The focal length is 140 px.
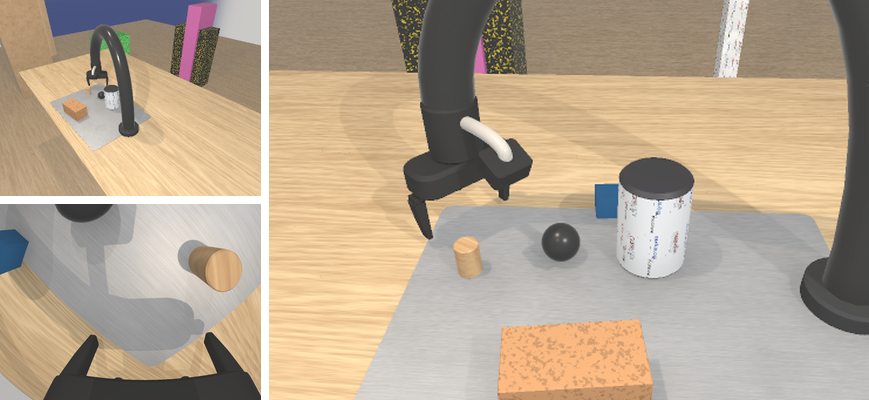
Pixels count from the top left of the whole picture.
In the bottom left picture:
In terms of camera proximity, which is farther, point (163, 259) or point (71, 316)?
point (71, 316)

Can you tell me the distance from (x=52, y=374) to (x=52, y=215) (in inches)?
9.28

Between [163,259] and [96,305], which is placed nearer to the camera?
[163,259]

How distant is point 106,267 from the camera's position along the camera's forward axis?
0.11m

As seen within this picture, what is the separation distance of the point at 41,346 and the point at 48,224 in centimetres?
15.9

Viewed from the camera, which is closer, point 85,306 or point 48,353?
point 85,306

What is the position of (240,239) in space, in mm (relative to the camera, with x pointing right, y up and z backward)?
(94, 56, -88)

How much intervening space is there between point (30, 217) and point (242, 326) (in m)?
0.26

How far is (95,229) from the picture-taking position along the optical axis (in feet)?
0.33

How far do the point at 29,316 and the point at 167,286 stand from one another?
170mm

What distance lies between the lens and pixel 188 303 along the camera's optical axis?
0.389 ft

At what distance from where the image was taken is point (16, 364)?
216mm

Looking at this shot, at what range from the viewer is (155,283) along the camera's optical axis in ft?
0.38

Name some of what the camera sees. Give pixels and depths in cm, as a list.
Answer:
- cube (7,250): 8.6 cm
- cylinder (216,267): 6.7 cm

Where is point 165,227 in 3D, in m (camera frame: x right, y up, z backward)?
(0.026, 0.057, -0.095)

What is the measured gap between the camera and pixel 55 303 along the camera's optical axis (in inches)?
5.38

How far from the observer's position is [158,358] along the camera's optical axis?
0.493ft

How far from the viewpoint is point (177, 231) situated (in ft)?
0.31
